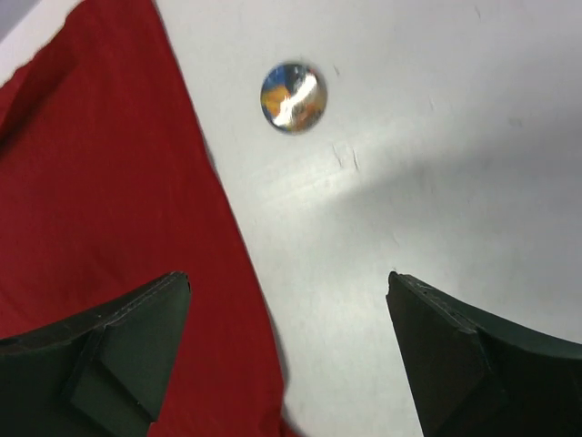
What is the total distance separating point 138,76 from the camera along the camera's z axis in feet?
0.912

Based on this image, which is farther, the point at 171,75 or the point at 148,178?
the point at 148,178

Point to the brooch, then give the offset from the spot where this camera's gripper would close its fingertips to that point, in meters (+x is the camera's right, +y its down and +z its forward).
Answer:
[293, 96], offset (0.006, -0.096, 0.082)

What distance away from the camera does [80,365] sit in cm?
7.2

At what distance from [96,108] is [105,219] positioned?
9.8 cm

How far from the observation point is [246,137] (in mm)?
254

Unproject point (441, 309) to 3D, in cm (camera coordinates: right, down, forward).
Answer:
(4.2, 2.5, 9.7)

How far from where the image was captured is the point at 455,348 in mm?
88

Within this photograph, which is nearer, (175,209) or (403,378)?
(403,378)

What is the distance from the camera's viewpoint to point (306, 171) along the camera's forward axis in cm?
24.1

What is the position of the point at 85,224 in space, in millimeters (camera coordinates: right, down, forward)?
(-195, 7, 339)

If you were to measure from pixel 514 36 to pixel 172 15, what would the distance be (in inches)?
8.66

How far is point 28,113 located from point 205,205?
0.213 metres

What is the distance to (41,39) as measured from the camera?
1.026ft

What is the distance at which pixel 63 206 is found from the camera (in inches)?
13.62

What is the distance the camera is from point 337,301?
0.252m

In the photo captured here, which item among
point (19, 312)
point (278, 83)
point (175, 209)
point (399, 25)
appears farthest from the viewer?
point (19, 312)
